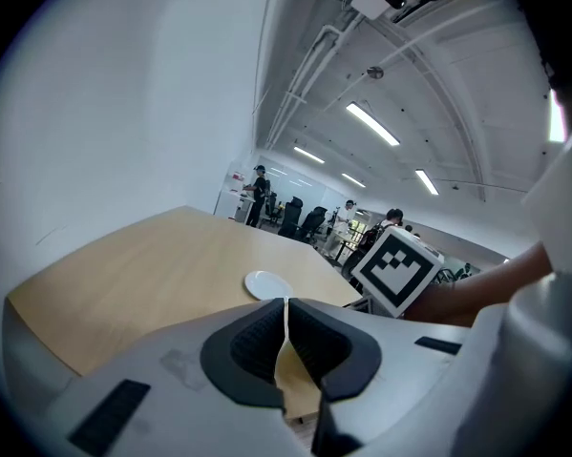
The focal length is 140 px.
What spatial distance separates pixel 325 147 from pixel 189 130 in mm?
4943

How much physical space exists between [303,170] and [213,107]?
4419 mm

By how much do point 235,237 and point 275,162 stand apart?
447.2cm

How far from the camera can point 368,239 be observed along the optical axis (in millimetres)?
1877

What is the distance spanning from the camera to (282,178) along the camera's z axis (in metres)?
4.701

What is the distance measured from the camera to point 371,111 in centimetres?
221.1

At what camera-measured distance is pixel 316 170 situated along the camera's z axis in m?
4.810

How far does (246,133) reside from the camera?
1.987 m

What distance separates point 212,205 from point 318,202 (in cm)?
401.1

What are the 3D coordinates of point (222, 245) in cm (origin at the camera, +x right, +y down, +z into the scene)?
(-25.9, 7.1, 56.1)

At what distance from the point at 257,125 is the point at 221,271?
3351mm

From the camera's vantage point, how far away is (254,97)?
53.88 inches

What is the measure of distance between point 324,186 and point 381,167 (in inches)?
82.75

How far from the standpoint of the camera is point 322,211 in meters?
2.725

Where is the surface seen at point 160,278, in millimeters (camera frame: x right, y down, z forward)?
(-292, 117, 262)

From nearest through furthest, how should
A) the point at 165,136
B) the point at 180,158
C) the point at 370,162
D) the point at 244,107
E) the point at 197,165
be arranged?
1. the point at 165,136
2. the point at 180,158
3. the point at 197,165
4. the point at 244,107
5. the point at 370,162

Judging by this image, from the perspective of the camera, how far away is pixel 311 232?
288.5 cm

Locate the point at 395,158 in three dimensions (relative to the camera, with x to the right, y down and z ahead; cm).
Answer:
(315.0, -199.3, 332.9)

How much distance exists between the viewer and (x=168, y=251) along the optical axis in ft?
1.194

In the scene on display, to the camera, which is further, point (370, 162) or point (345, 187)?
point (345, 187)

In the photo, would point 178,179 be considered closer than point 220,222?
Yes

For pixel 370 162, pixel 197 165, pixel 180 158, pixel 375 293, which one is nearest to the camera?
pixel 375 293

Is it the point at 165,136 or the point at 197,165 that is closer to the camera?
the point at 165,136
